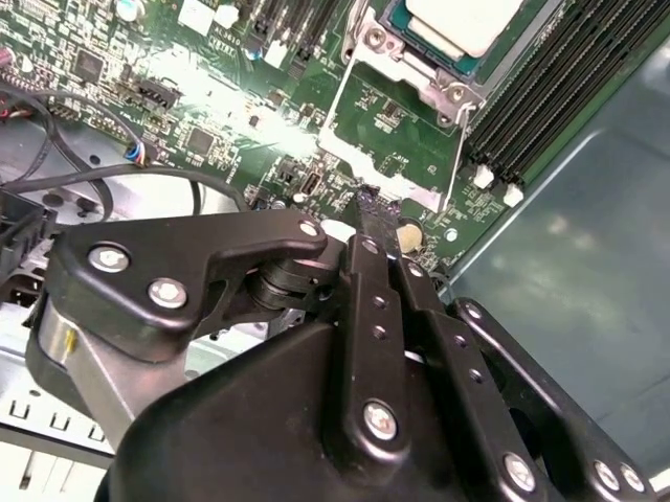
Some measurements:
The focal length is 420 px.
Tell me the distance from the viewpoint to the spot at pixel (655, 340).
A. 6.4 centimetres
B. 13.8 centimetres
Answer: B
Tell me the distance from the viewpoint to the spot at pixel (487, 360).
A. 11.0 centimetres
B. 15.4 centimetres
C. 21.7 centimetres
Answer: A
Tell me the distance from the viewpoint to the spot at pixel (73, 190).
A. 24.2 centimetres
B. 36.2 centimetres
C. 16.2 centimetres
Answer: A
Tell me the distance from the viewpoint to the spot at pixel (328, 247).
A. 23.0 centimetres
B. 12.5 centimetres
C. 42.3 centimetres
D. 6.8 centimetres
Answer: B
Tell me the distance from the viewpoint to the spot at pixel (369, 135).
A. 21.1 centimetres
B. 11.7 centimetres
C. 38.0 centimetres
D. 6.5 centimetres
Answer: A
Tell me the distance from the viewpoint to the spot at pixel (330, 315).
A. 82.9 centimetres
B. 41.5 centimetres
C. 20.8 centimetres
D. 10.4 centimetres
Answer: D
